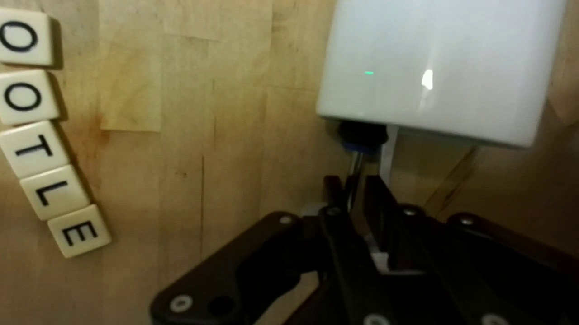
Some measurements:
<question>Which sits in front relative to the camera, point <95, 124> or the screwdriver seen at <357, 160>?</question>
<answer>point <95, 124></answer>
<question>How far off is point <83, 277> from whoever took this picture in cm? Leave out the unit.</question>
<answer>14.6</answer>
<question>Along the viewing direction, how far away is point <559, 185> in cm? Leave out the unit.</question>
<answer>22.9</answer>
